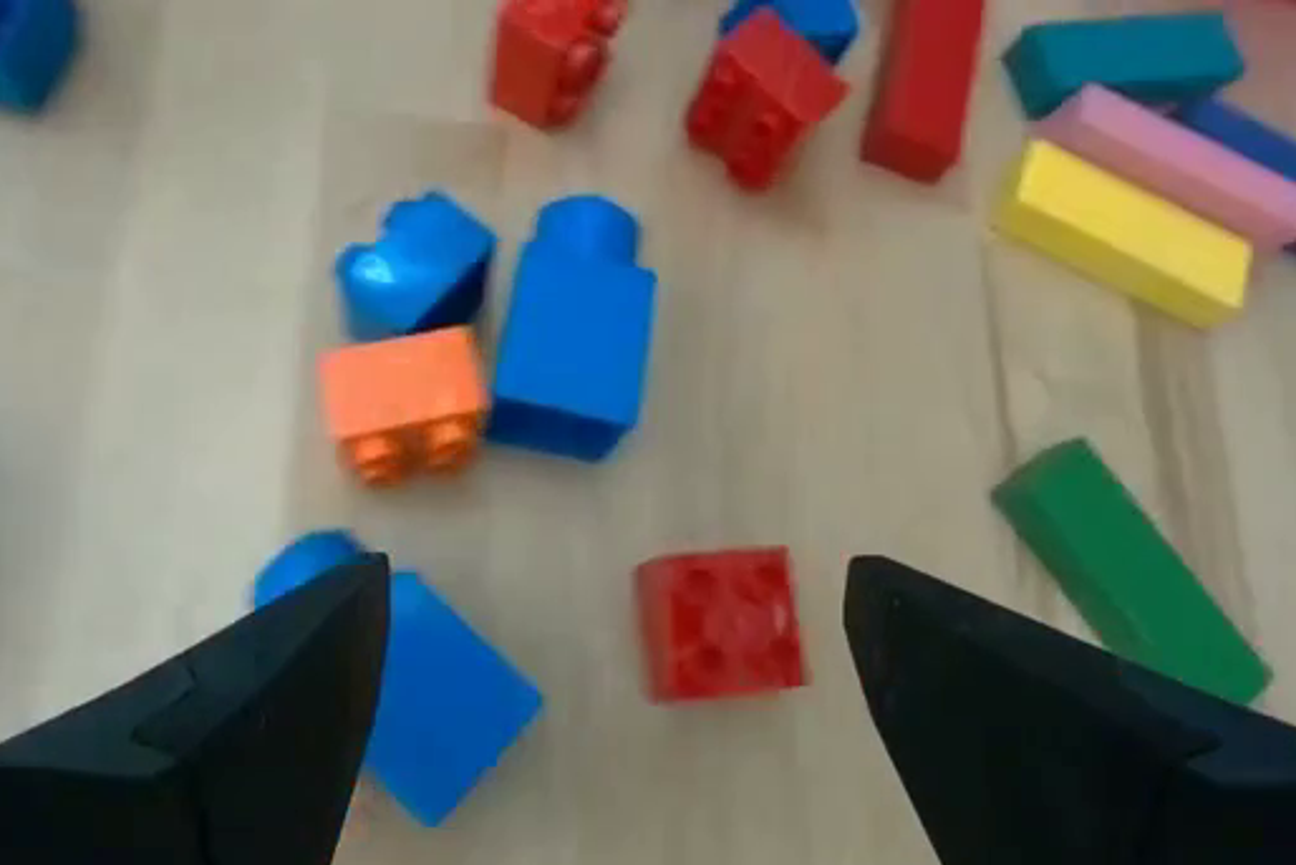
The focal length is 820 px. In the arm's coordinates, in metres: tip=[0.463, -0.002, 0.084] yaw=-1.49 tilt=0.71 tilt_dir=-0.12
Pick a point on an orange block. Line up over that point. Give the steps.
Orange block: pixel (404, 389)
Where the gripper would land: (528, 667)
Offset right in the picture ≈ -0.031 m
Offset up in the picture ≈ 0.052 m
Picture right, in the arm's axes = (cos(yaw), sin(yaw)) = (cos(-1.49), sin(-1.49)) = (0.081, -0.997)
Picture up, in the arm's axes = (-sin(yaw), cos(yaw)) = (0.997, 0.081)
Move = offset right × picture right + offset up × picture up = -0.031 × (0.081, -0.997) + 0.052 × (0.997, 0.081) = (0.049, 0.035) m
New position = tip + move = (0.463, -0.002) + (0.049, 0.035) = (0.512, 0.033) m
Distance to move = √(0.049² + 0.035²) = 0.060 m
Lined up already (within 0.02 m)? 0.060 ≥ 0.02, so no
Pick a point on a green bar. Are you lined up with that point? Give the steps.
Green bar: pixel (1128, 581)
Where the gripper would land: (528, 667)
Offset right in the picture ≈ 0.148 m
Offset up in the picture ≈ 0.020 m
Picture right, in the arm's axes = (cos(yaw), sin(yaw)) = (cos(-1.49), sin(-1.49)) = (0.081, -0.997)
Picture up, in the arm's axes = (-sin(yaw), cos(yaw)) = (0.997, 0.081)
Move = offset right × picture right + offset up × picture up = 0.148 × (0.081, -0.997) + 0.020 × (0.997, 0.081) = (0.032, -0.146) m
New position = tip + move = (0.463, -0.002) + (0.032, -0.146) = (0.495, -0.148) m
Distance to move = √(0.032² + (-0.146)²) = 0.149 m
Lined up (within 0.02 m)? 0.149 ≥ 0.02, so no
